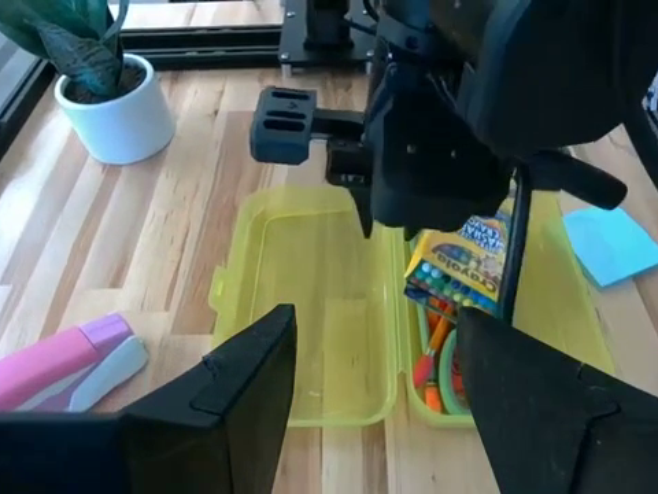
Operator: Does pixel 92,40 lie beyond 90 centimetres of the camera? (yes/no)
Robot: No
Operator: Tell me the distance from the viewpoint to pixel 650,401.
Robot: The range from the camera to pixel 650,401 is 6.1 centimetres.
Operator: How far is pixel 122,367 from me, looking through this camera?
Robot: Seen from the camera, pixel 122,367 lies at a depth of 32.5 centimetres.
